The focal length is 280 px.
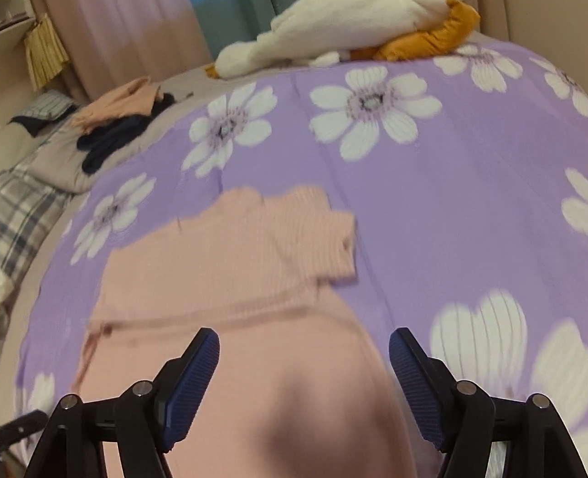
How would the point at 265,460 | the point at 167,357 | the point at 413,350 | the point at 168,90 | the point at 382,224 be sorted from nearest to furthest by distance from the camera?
the point at 413,350, the point at 265,460, the point at 167,357, the point at 382,224, the point at 168,90

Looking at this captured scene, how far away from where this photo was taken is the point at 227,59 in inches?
29.74

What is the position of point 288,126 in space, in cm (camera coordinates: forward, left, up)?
(47.2, 1.1, 20.1)

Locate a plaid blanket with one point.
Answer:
(12, 224)

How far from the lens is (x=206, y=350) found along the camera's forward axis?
95mm

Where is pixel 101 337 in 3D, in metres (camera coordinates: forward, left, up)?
(0.284, 0.250, -0.121)

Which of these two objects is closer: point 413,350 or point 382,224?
point 413,350

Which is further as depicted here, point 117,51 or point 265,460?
point 117,51

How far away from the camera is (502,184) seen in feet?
0.859

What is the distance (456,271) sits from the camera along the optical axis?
0.219 m

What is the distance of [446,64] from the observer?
0.436 metres

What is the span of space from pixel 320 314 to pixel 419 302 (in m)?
0.084

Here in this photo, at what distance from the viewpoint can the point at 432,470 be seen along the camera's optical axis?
12.0cm

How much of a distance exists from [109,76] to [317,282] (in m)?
1.671

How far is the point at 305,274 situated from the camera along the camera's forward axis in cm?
24.7

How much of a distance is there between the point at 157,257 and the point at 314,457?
0.316m

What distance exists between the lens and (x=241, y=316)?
24.7cm

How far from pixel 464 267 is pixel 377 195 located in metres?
0.132
